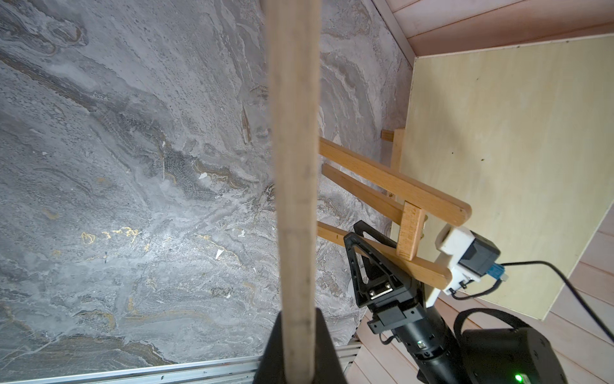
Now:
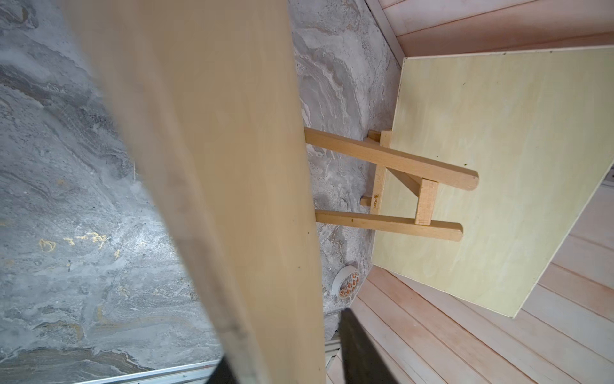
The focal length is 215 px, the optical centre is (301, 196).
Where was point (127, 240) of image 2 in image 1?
[156, 235]
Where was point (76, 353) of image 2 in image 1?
[108, 342]
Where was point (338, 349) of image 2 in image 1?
[355, 355]
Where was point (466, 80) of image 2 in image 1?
[479, 75]
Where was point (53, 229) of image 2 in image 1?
[93, 223]
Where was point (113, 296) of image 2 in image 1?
[142, 288]
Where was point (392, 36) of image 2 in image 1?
[403, 38]
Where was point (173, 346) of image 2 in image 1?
[195, 341]
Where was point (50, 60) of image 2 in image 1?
[96, 71]
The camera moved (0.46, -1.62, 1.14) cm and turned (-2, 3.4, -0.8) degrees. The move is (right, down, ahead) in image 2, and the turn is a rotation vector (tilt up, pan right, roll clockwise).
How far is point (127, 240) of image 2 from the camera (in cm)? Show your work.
In image 1: (156, 235)
Lens distortion: small
Corrected for the turn = (156, 235) rotated by (2, -3.4, 0.8) degrees = (137, 227)
Disparity in y = 227 - 240 = -13 px
Pixels from centre = 227 - 196 = 31 px
Depth = (focal length * move down - pixels from centre * move ahead) / disparity = (215 * (-1.62) - 31 * 1.14) / (-13) = (-348.3 - 35.34) / (-13) = -383.64 / (-13) = 29.5 cm
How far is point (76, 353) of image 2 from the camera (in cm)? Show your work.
In image 1: (108, 342)
Lens distortion: small, but non-square pixels can throw off triangulation
Estimated depth ~ 30.3 cm
